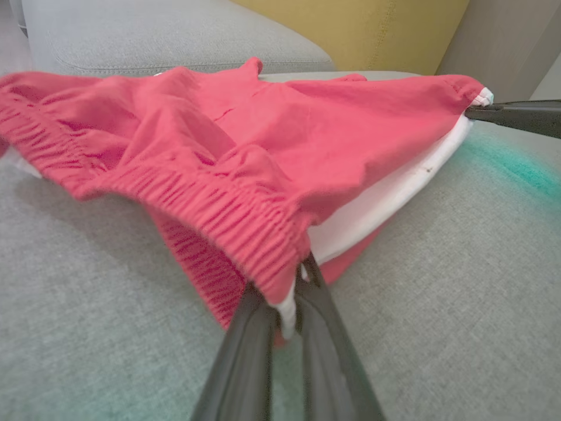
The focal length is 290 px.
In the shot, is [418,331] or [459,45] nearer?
[418,331]

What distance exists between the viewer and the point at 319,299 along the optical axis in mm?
75

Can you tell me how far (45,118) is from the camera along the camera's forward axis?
0.412 feet

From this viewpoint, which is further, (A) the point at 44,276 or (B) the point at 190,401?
(A) the point at 44,276

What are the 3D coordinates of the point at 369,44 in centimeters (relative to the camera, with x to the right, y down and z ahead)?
(20.0, -37.1, 64.3)

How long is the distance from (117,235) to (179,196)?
57 millimetres

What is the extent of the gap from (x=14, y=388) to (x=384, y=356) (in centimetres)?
12.4

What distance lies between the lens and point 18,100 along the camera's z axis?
0.128 metres

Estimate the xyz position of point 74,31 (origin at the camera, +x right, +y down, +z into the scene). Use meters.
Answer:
(-0.330, -0.287, 0.457)

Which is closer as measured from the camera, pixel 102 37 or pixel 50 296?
pixel 50 296

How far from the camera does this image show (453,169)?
0.225 meters

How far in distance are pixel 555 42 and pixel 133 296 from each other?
3.406 ft

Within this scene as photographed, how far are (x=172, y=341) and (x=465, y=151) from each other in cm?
27.9

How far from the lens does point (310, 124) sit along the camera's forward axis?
19.9cm

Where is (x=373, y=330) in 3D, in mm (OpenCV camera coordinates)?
(38, 50, 114)

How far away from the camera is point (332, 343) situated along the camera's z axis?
64 millimetres

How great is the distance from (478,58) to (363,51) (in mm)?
325

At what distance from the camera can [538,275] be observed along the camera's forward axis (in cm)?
15.9

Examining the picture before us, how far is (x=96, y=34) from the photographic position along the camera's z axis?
44.7cm

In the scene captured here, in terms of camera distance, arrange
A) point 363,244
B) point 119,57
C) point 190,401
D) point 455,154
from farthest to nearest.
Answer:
point 119,57 > point 455,154 > point 363,244 > point 190,401

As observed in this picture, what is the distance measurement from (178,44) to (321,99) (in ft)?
1.180

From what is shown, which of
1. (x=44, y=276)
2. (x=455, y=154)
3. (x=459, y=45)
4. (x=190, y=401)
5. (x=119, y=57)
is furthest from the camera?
(x=459, y=45)

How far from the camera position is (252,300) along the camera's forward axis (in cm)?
7.6
